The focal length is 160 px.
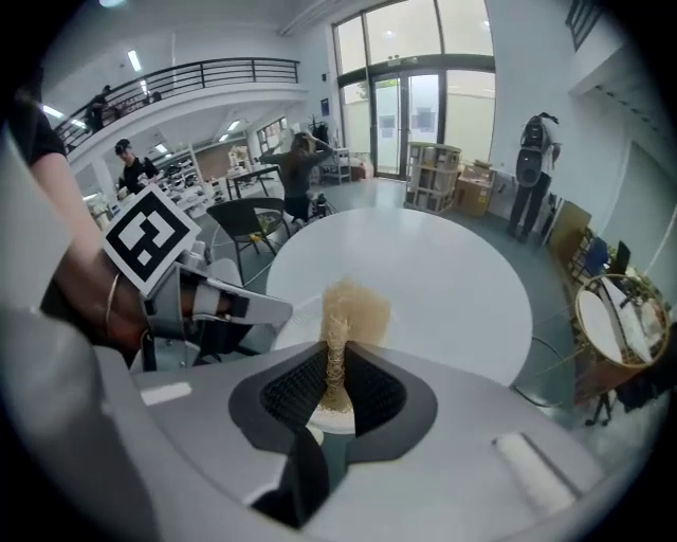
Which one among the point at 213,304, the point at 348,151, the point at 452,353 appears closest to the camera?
the point at 213,304

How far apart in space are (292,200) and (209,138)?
5.810 m

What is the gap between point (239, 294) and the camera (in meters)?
0.141

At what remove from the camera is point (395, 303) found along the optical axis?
227 millimetres

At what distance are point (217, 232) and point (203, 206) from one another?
2.191 metres

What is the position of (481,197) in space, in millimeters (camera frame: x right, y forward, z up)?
(2043, 1715, 932)

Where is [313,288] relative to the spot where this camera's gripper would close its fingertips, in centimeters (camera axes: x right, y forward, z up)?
(-3.4, 15.5, 1.1)

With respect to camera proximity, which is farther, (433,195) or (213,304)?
(433,195)

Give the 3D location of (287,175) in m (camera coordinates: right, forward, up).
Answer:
(-0.484, 1.369, 0.834)

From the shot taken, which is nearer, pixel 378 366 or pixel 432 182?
pixel 378 366

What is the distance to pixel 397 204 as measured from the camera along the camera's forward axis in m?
2.450

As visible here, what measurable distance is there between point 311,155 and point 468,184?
2199 millimetres

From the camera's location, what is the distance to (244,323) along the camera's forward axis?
0.146 m

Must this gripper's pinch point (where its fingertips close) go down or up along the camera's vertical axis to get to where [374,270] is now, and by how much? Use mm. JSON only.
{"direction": "up", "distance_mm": 40}

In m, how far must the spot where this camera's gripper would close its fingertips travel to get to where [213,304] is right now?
0.112

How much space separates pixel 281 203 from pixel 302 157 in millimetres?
555

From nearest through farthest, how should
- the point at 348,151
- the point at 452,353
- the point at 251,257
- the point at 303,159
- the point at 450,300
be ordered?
the point at 452,353
the point at 450,300
the point at 303,159
the point at 251,257
the point at 348,151

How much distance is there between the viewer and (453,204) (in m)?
2.094

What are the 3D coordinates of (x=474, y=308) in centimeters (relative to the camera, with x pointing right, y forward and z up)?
(21.0, 19.6, -7.0)

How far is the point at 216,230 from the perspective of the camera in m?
2.322

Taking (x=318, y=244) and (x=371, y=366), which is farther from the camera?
(x=318, y=244)

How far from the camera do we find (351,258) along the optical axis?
0.310 m

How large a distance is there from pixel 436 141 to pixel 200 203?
18.814ft

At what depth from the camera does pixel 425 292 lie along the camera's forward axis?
0.234 meters

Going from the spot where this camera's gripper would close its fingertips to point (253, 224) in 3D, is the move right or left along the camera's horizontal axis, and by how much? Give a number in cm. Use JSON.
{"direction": "left", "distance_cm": 55.0}

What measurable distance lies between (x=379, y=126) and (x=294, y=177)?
3.236m

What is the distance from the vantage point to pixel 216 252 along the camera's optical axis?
180.6 cm
